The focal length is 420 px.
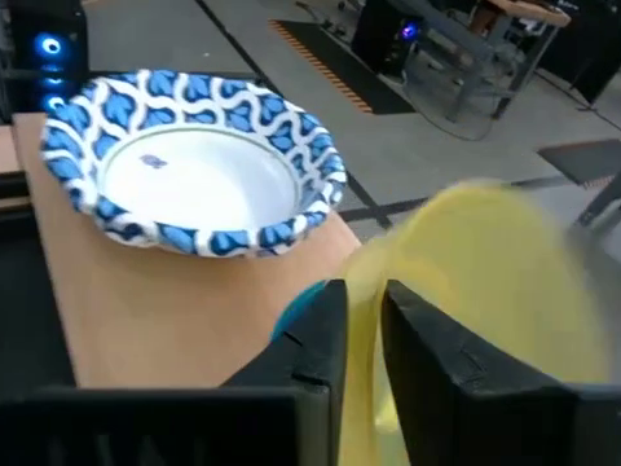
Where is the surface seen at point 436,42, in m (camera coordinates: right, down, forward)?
(1.074, -1.621, 3.512)

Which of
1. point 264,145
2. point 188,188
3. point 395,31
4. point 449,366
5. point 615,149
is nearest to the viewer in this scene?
point 449,366

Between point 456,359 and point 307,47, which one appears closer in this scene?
point 456,359

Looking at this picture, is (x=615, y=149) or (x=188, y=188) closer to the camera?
(x=188, y=188)

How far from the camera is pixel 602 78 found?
3918 mm

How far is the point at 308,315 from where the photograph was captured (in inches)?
3.27

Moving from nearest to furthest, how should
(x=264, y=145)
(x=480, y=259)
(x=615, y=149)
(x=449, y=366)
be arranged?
(x=449, y=366) → (x=480, y=259) → (x=264, y=145) → (x=615, y=149)

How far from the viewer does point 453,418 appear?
2.38 inches

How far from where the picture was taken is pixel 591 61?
3.936 meters

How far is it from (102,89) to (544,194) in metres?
2.904

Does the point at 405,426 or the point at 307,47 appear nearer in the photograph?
the point at 405,426

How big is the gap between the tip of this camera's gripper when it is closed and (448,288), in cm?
4.5

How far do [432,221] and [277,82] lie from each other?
9.277 feet

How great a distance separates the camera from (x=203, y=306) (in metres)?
0.239

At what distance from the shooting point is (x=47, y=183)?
273 millimetres

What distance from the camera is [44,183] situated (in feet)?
0.895

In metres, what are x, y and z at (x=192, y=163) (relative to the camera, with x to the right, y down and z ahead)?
(-0.087, -0.051, 0.318)

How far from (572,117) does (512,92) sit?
1107 millimetres

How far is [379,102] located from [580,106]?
2694 mm

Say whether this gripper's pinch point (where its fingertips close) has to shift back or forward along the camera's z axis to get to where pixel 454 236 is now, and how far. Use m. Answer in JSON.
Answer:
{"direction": "forward", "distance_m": 0.029}

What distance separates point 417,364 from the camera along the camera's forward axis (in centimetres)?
7.6

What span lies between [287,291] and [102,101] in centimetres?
17.0

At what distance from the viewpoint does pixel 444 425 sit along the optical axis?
65 millimetres

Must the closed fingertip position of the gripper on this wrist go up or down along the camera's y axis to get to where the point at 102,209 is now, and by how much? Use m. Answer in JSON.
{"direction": "up", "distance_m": 0.030}

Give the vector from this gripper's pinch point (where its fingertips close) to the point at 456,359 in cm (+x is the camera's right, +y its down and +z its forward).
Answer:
(0.7, 0.1, -4.3)

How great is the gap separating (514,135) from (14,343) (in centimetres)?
354.6

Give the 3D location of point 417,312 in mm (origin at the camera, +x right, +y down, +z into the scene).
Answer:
(22, 16, 84)
